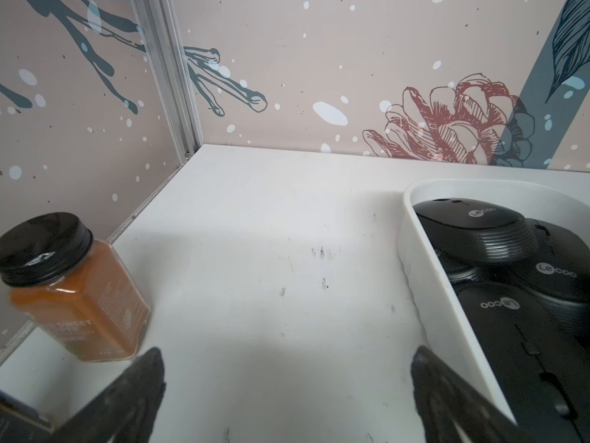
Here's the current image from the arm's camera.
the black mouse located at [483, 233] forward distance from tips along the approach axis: 94 mm
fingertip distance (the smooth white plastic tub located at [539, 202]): 291 mm
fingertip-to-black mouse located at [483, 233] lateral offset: right by 144 mm
